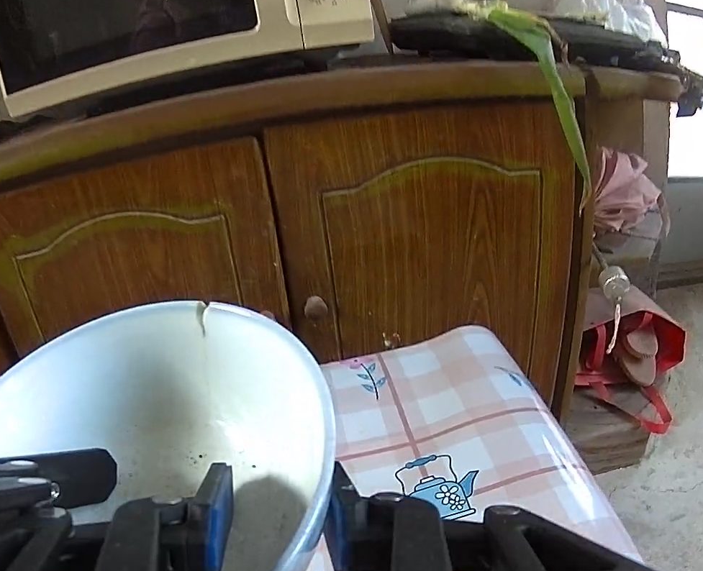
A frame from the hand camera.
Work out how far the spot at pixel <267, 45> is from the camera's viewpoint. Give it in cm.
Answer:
Approximately 57.0cm
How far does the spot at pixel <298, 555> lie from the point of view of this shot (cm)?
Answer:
Approximately 9.4cm
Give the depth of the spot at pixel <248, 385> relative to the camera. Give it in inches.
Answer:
Approximately 6.1in
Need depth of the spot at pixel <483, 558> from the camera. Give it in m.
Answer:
Approximately 0.083m
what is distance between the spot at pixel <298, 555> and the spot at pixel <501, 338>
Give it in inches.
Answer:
Approximately 25.1in
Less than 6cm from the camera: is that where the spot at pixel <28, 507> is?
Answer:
No
